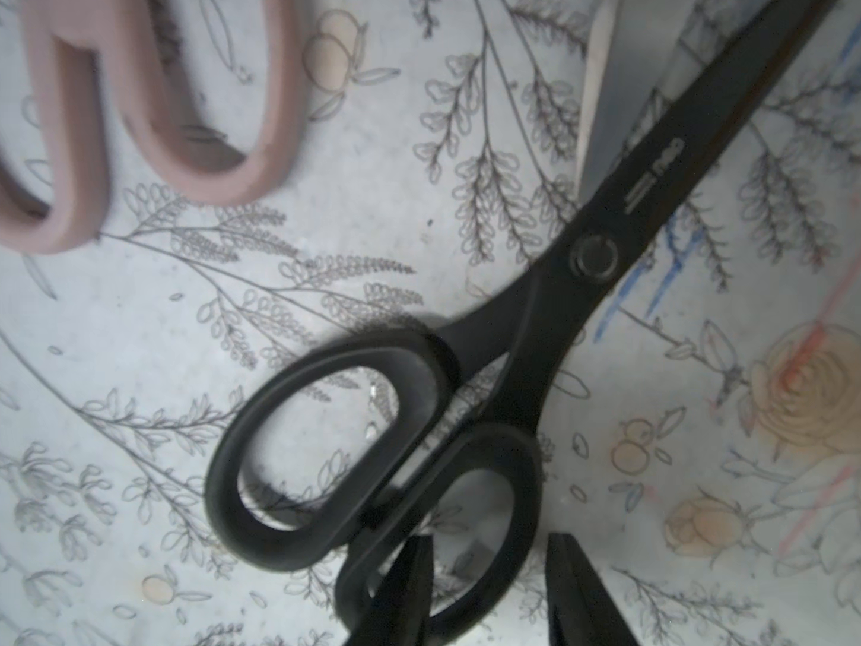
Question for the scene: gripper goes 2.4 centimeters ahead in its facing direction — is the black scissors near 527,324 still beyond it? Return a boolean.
False
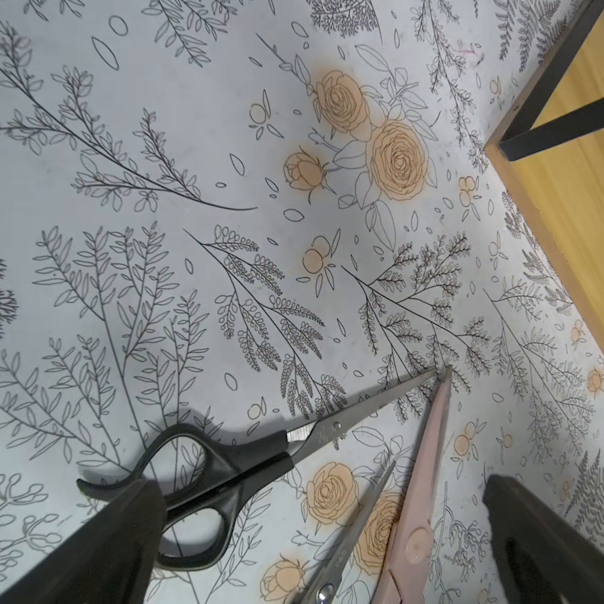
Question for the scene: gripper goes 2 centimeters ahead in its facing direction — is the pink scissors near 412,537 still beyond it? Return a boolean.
True
